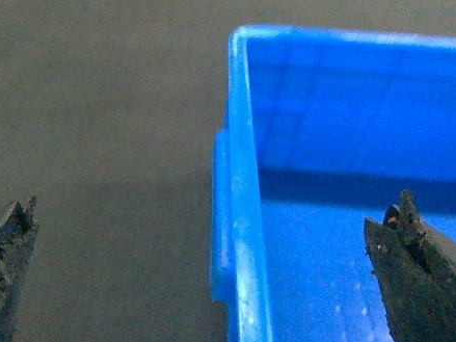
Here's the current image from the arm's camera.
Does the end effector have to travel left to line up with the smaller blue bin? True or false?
false
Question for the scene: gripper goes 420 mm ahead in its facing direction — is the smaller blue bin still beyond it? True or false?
false
